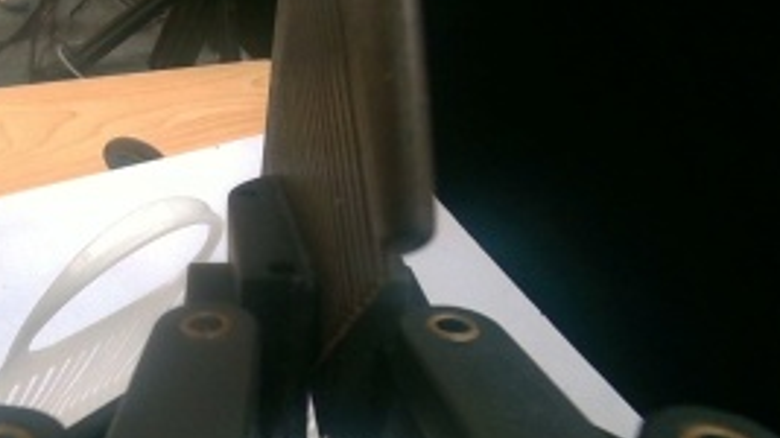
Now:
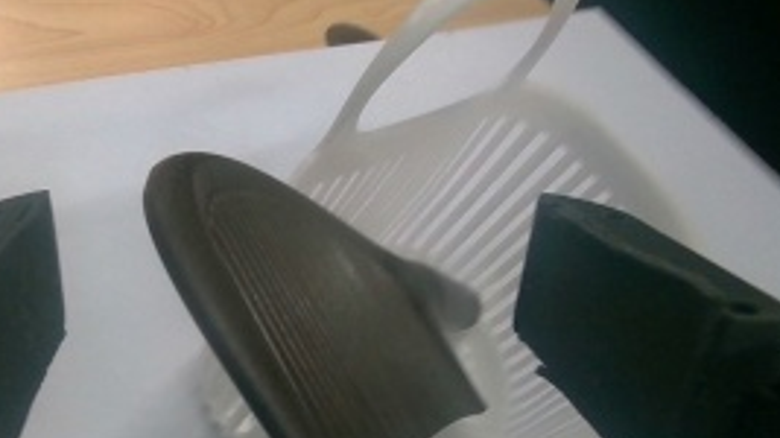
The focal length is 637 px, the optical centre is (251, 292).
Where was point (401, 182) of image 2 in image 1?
[114, 347]
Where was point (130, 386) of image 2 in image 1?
out of view
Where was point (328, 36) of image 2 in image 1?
[107, 152]
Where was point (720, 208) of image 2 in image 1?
[443, 291]
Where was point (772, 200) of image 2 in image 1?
[488, 277]
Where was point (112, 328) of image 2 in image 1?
out of view
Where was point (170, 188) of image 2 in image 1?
moved
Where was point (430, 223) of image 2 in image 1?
hidden
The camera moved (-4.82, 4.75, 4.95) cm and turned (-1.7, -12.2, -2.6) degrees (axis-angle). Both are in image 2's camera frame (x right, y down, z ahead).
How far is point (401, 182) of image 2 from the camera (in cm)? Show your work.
Match in image 1: (114, 347)
Lens distortion: small
With the camera's turn undone = (114, 347) rotated by (1.7, 12.2, 2.6) degrees = (250, 324)
Parallax in x = 250 - 401 = -151 px
Pixels from centre = 250 - 251 = -1 px
Depth = (focal length * move right - pixels from centre * move ahead) / parallax = (637 * (-4.82) - (-1) * 4.95) / (-151) = (-3070.34 - (-4.95)) / (-151) = -3065.39 / (-151) = 20.3 cm
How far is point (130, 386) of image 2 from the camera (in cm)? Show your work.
Match in image 1: out of view, so can't triangulate
Estimated depth ≈ 20.4 cm
